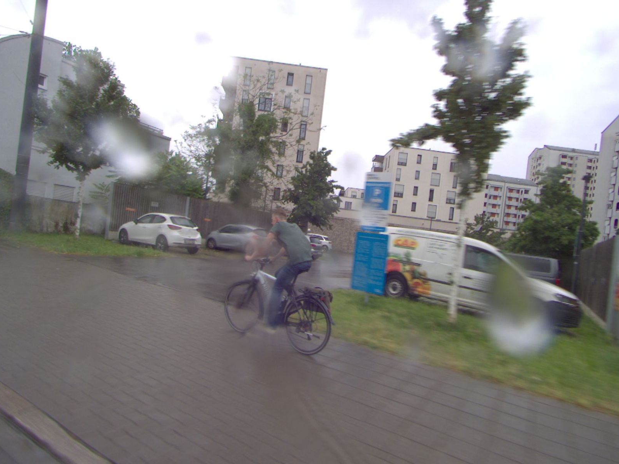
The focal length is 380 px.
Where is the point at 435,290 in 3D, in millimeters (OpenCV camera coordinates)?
(2974, 1341, 9036)

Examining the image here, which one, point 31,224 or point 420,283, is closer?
point 420,283

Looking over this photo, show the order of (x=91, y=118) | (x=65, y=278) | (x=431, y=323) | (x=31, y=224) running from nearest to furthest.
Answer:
(x=431, y=323) → (x=65, y=278) → (x=91, y=118) → (x=31, y=224)

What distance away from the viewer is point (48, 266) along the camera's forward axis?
8.91 m

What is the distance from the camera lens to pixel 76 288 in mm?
7027

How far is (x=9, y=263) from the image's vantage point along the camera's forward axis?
8956 millimetres

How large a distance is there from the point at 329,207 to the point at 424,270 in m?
17.4

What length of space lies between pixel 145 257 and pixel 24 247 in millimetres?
3535

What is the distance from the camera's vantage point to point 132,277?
8.75 metres

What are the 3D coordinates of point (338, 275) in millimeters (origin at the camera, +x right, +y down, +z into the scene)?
(618, 883, 8062)

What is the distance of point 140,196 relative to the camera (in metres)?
17.9

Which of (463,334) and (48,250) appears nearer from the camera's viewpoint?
(463,334)

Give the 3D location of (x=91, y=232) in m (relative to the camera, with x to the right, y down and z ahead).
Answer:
(-10.19, 0.04, 17.75)

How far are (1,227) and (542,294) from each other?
18019mm

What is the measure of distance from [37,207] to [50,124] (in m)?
4.80

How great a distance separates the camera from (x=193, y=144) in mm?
26203

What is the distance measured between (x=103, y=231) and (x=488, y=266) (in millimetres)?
16924

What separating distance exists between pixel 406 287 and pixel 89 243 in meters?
11.5

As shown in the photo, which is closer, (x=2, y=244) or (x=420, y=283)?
(x=420, y=283)

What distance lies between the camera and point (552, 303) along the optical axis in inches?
306

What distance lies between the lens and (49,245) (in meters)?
12.6

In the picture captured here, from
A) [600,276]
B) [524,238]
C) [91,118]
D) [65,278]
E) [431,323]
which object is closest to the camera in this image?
[431,323]

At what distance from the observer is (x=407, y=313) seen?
751cm
